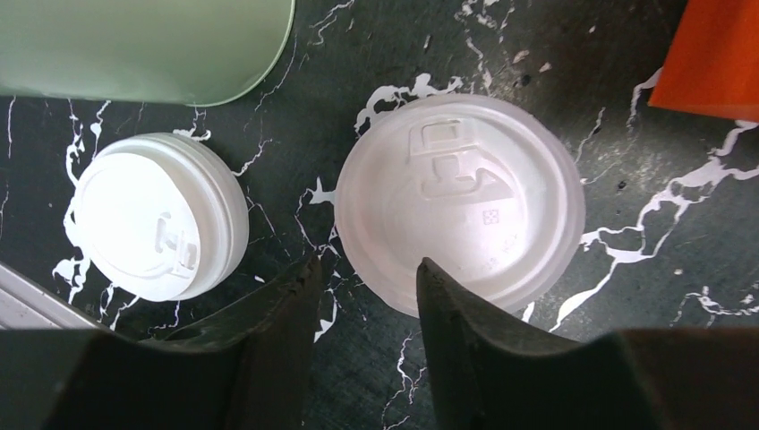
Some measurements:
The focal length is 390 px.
> Side of the orange bag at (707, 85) with respect to the end effector: left or right?
right
